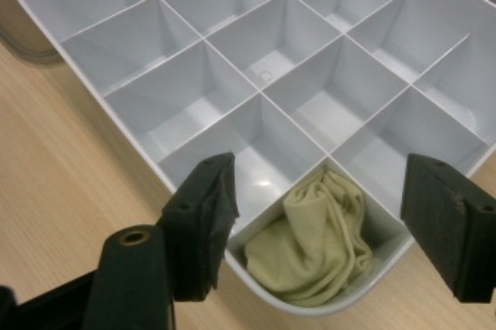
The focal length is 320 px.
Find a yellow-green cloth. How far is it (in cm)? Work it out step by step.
Location: (308, 253)
Edge pixels: (284, 212), (351, 278)
Span in pixels = √((351 - 284)² + (278 - 212)²) = 94 px
Real span ≈ 4.7 cm
Depth = focal length × real span / span in pixels = 320 × 4.7 / 94 = 16.0 cm
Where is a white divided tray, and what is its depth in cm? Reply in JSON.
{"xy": [341, 74], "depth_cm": 26.0}
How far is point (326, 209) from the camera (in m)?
0.17
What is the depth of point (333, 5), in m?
0.31
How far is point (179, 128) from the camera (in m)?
0.25
